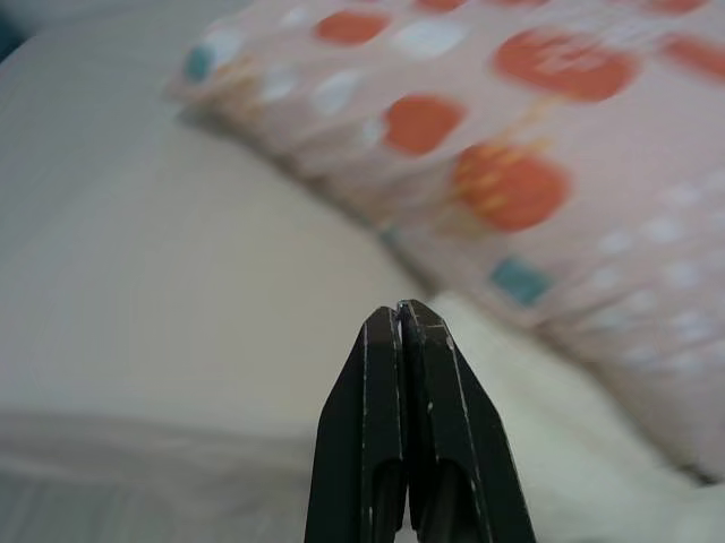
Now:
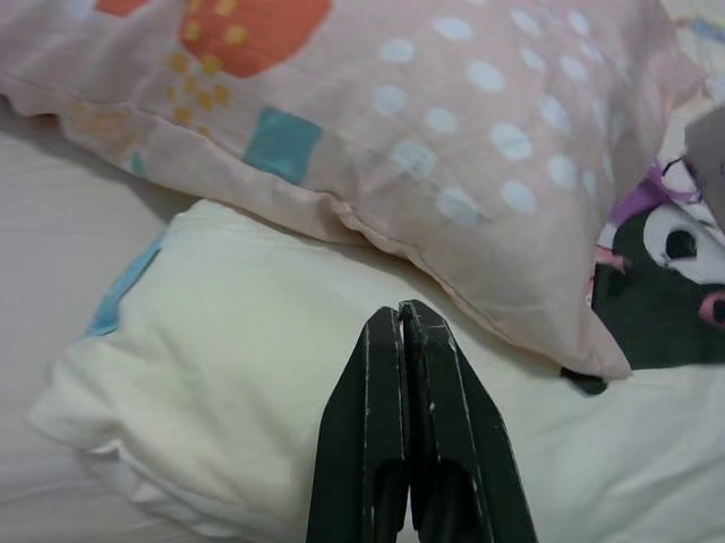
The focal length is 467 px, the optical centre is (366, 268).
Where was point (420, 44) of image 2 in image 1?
[633, 239]
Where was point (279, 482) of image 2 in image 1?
hidden
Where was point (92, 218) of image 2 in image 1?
[353, 261]
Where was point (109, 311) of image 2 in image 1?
hidden
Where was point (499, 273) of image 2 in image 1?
[664, 405]
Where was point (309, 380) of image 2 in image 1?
[526, 445]
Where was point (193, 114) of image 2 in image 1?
[450, 235]
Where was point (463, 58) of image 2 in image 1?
[665, 254]
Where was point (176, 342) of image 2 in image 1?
hidden
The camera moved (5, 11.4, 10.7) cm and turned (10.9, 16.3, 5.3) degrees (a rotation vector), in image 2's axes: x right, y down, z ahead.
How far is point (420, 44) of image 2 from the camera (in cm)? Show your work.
Same point in image 1: (633, 239)
Lens distortion: small
Without the rotation = (633, 239) rotated by (-10.9, -16.3, -5.3) degrees = (479, 311)
Disparity in y = 311 − 44 = 267 px
Pixels from centre = 311 − 268 = 43 px
Depth = (focal length × move down − pixels from centre × move ahead) ÷ disparity = (467 × 11.4 − 43 × 10.7) ÷ 267 = (5323.8 − 460.1) ÷ 267 = 4863.7 ÷ 267 = 18.2 cm
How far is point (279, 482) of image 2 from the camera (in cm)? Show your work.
Same point in image 1: hidden, so can't triangulate
Depth ≈ 15.4 cm
